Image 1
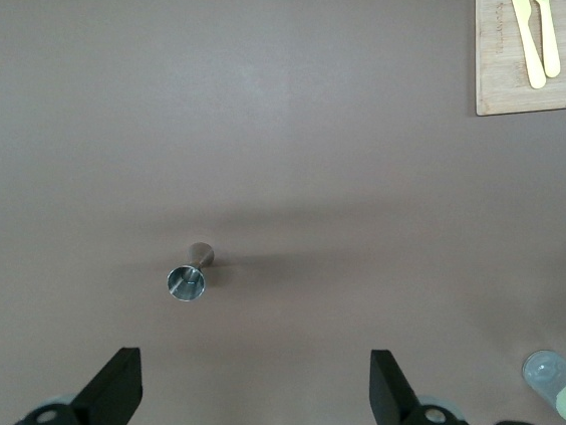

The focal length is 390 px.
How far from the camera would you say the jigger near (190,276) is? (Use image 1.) ~20.2 inches.
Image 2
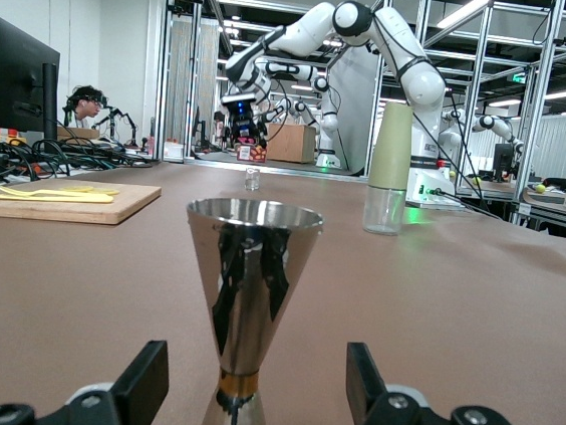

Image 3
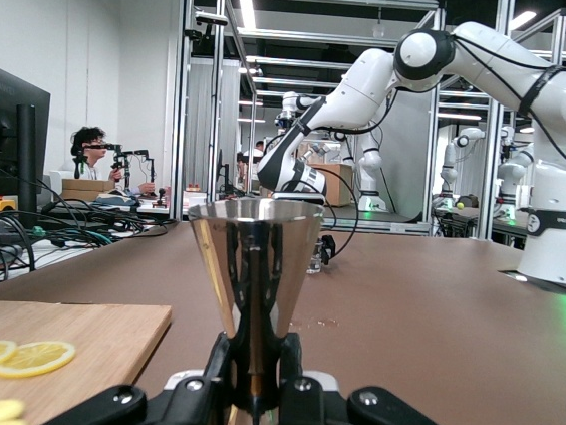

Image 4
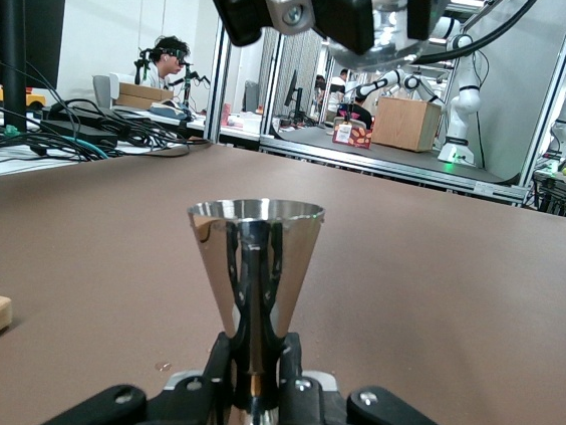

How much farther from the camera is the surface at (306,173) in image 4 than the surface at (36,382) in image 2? 32.6 inches.
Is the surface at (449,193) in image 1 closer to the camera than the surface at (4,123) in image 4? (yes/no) Yes.
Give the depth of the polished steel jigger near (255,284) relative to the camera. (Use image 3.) ~4.5 inches.
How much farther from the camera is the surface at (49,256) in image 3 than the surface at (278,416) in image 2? 24.0 inches.
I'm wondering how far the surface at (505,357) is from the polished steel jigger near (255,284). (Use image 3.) ~16.8 inches.
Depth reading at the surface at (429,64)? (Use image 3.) ~30.4 inches.
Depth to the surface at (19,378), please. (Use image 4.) ~8.3 inches.
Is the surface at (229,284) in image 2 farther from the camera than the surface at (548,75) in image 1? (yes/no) No.
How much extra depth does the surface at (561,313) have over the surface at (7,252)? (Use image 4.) ~3.3 inches.
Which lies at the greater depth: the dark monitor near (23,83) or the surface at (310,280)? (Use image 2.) The dark monitor near (23,83).
